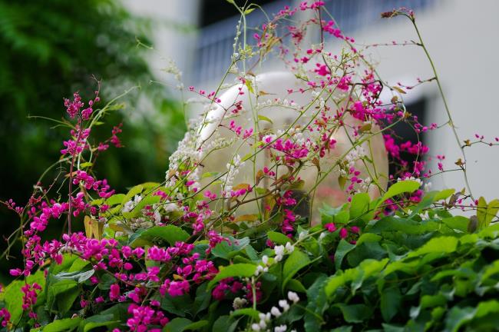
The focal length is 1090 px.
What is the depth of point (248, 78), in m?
2.072
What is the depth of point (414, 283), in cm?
160.3
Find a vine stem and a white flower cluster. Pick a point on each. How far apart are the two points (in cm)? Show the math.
Vine stem: at (444, 102), depth ≈ 193.3 cm
White flower cluster: at (185, 154), depth ≈ 200.1 cm
Gap in the image plane ≈ 47.4 cm
Depth gap = 200.1 − 193.3 = 6.8 cm
Distance = √(gap in the image plane² + depth gap²) = √(47.4² + 6.8²) = 47.9 cm
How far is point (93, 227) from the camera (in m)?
1.908
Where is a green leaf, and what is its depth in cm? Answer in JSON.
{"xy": [437, 246], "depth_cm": 158.5}
